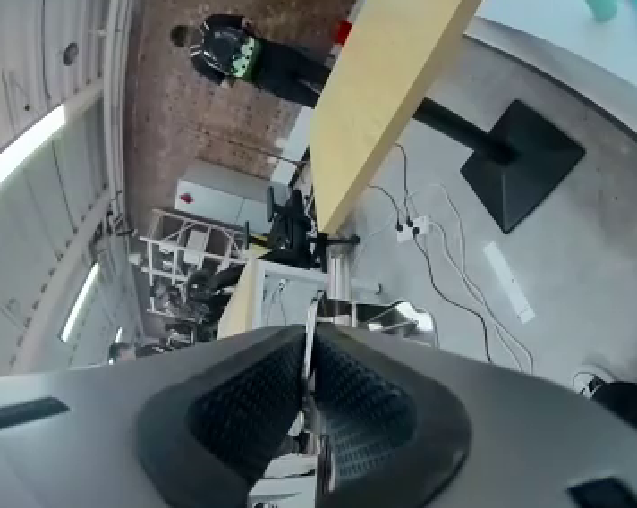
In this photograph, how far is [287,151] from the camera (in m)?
3.33

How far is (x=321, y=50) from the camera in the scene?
2369 millimetres

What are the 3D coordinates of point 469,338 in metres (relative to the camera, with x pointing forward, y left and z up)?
(0.978, -0.569, -0.343)

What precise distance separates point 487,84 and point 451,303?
3.297 feet

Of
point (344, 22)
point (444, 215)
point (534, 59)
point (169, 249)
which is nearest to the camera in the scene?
point (534, 59)

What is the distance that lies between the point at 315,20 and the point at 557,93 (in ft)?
8.15

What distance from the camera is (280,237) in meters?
1.90

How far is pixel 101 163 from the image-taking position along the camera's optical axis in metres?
3.18

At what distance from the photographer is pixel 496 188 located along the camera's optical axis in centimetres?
91.3

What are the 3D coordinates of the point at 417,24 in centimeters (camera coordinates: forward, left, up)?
(36.7, -19.1, 41.2)

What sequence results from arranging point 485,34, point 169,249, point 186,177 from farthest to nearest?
1. point 169,249
2. point 186,177
3. point 485,34

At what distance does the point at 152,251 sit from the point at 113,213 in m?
0.87

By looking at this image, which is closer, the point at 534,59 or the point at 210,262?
the point at 534,59

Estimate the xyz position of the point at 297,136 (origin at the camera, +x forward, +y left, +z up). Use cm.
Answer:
(318.5, 26.1, 147.0)

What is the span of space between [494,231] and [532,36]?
690 mm

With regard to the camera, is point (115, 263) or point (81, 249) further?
point (115, 263)

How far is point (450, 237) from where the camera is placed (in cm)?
114.6

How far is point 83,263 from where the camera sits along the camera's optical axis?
11.399 feet

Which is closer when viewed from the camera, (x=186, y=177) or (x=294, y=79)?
(x=294, y=79)

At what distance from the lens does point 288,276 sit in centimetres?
139.1

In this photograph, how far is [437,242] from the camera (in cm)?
121.1

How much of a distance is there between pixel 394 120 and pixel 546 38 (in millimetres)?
483

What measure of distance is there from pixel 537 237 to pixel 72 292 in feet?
16.89
